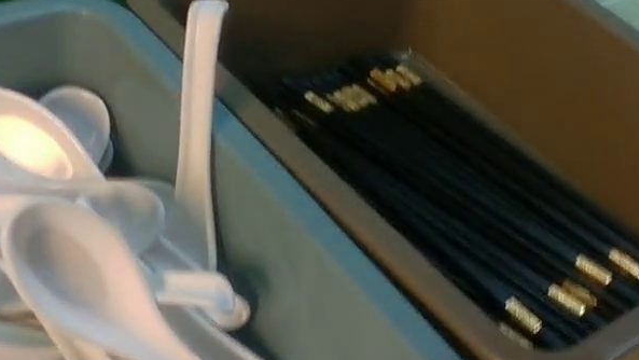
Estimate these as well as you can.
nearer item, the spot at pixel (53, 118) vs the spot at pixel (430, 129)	spot at pixel (53, 118)
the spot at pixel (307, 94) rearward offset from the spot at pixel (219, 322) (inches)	6.7
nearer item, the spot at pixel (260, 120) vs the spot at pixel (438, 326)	spot at pixel (438, 326)
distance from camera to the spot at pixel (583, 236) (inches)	20.1
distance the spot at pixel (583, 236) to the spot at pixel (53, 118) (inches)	10.7
